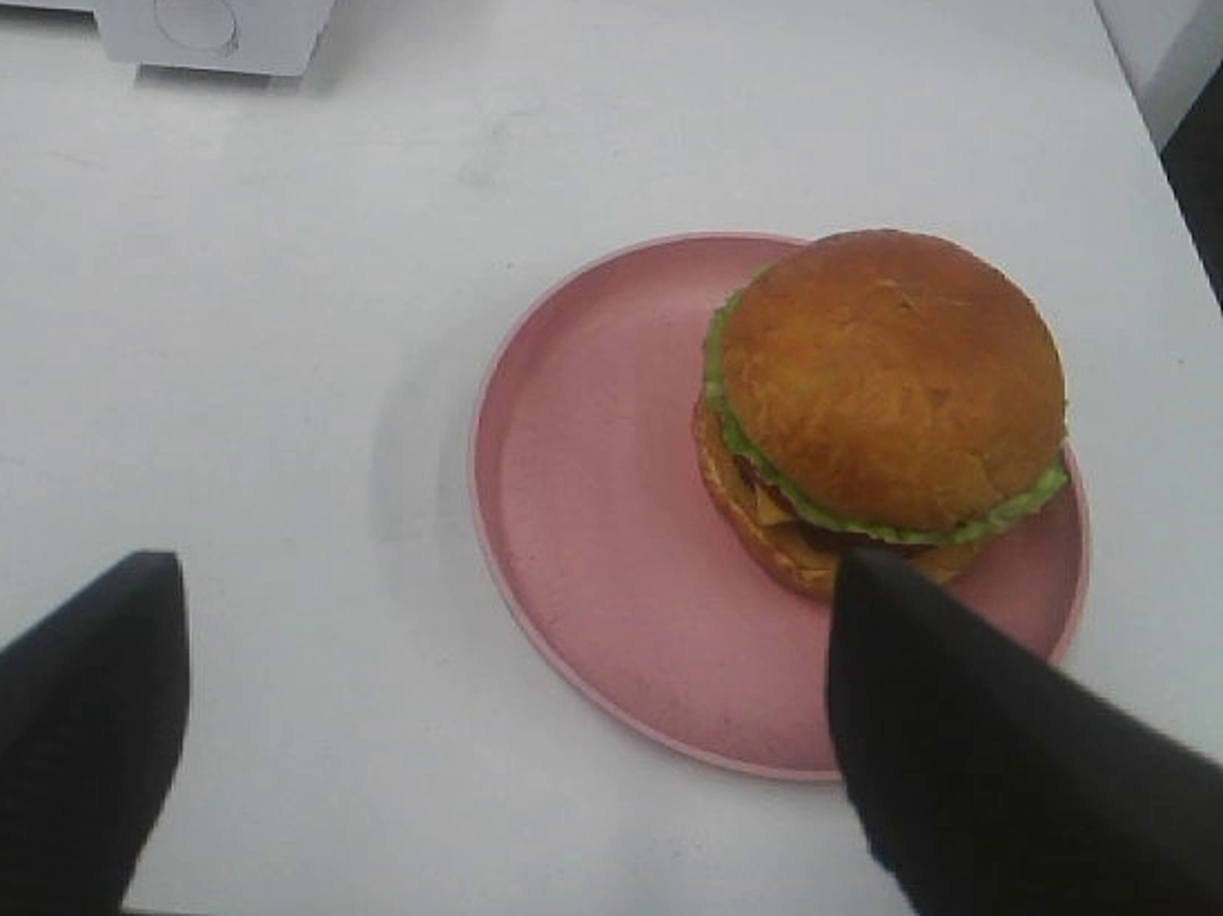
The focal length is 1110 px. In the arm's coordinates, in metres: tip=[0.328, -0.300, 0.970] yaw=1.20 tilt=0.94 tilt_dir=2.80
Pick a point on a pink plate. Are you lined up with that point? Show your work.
Pink plate: at (627, 580)
Going straight down, the gripper lands at: (517, 901)
Error right in the image ~ 0.037 m
Error up in the image ~ 0.097 m
Image right, in the arm's axes = (cos(yaw), sin(yaw)) = (cos(1.20), sin(1.20)) = (0.362, 0.932)
Image up, in the arm's axes = (-sin(yaw), cos(yaw)) = (-0.932, 0.362)
Move = error right * image right + error up * image up = 0.037 * (0.362, 0.932) + 0.097 * (-0.932, 0.362) = (-0.077, 0.070) m
Target = tip + move = (0.328, -0.300) + (-0.077, 0.070) = (0.251, -0.230) m
Length of the move = sqrt((-0.077)**2 + 0.070**2) = 0.104 m
Lined up (within 0.02 m)? 0.104 >= 0.02, so no
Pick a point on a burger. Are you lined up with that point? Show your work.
Burger: at (878, 408)
Going straight down, the gripper lands at: (517, 901)
Error right in the image ~ 0.104 m
Error up in the image ~ 0.118 m
Image right, in the arm's axes = (cos(yaw), sin(yaw)) = (cos(1.20), sin(1.20)) = (0.362, 0.932)
Image up, in the arm's axes = (-sin(yaw), cos(yaw)) = (-0.932, 0.362)
Move = error right * image right + error up * image up = 0.104 * (0.362, 0.932) + 0.118 * (-0.932, 0.362) = (-0.072, 0.140) m
Target = tip + move = (0.328, -0.300) + (-0.072, 0.140) = (0.256, -0.160) m
Length of the move = sqrt((-0.072)**2 + 0.140**2) = 0.157 m
Lined up (within 0.02 m)? 0.157 >= 0.02, so no
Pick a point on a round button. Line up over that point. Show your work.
Round button: at (194, 18)
Going straight down, the gripper lands at: (517, 901)
Error right in the image ~ -0.140 m
Error up in the image ~ 0.346 m
Image right, in the arm's axes = (cos(yaw), sin(yaw)) = (cos(1.20), sin(1.20)) = (0.362, 0.932)
Image up, in the arm's axes = (-sin(yaw), cos(yaw)) = (-0.932, 0.362)
Move = error right * image right + error up * image up = -0.140 * (0.362, 0.932) + 0.346 * (-0.932, 0.362) = (-0.373, -0.005) m
Target = tip + move = (0.328, -0.300) + (-0.373, -0.005) = (-0.045, -0.305) m
Length of the move = sqrt((-0.373)**2 + (-0.005)**2) = 0.373 m
Lined up before moving (within 0.02 m)? 0.373 >= 0.02, so no
